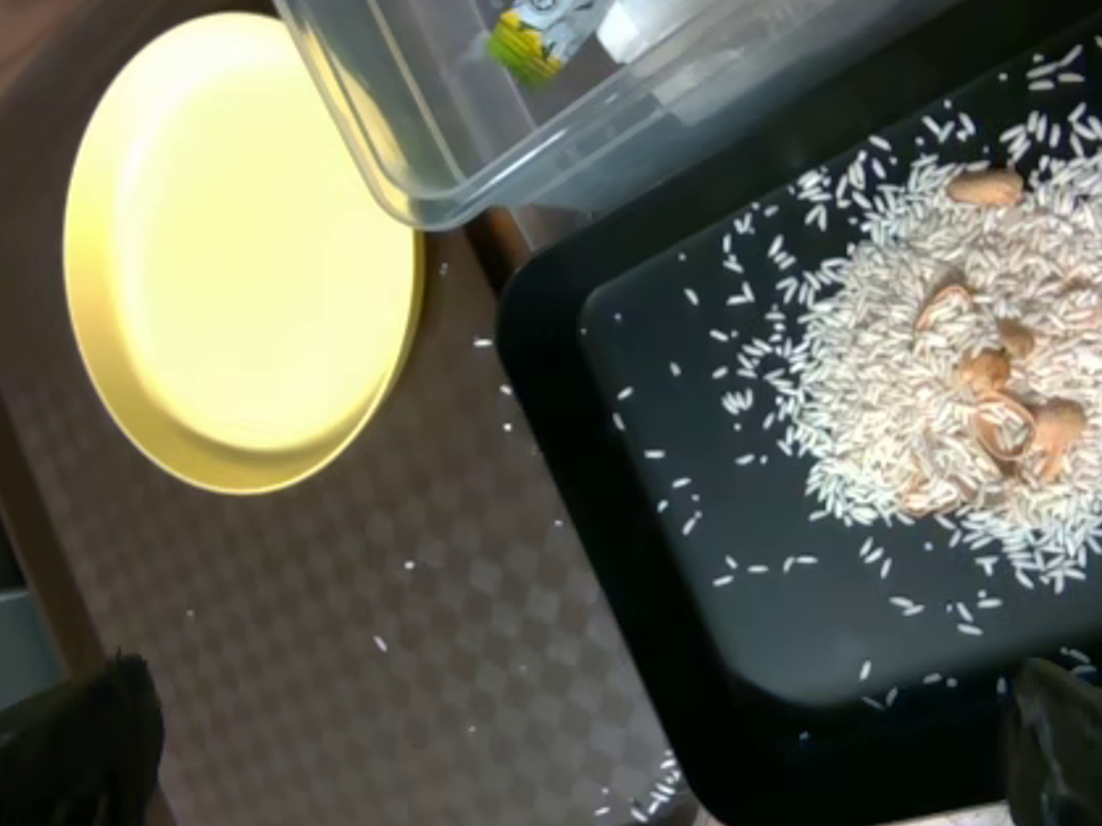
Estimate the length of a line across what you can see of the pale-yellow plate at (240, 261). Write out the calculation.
Actual size ≈ 17.9 cm
Opposite edges: (112, 85), (341, 451)
Size in pixels = √((341 - 112)² + (451 - 85)²) = 432 px
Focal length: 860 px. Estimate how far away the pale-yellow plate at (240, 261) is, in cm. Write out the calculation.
Depth = focal length × actual size / size in pixels = 860 × 17.9 / 432 = 35.6 cm
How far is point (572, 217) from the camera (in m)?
0.288
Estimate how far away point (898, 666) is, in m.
0.260
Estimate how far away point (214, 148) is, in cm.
35.0
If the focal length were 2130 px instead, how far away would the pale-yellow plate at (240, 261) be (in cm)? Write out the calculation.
Depth = focal length × actual size / size in pixels = 2130 × 17.9 / 432 = 88.3 cm
